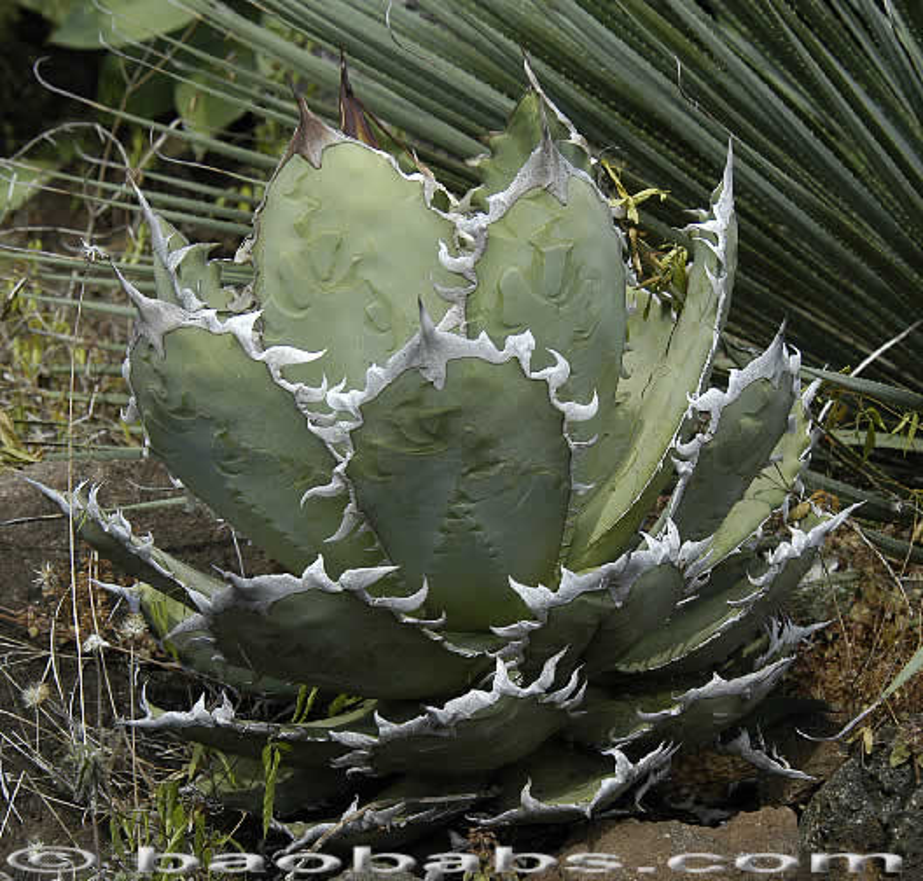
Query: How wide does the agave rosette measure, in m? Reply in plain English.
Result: Maybe 0.45 m.
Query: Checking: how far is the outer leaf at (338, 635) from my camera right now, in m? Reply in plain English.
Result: About 1.24 m.
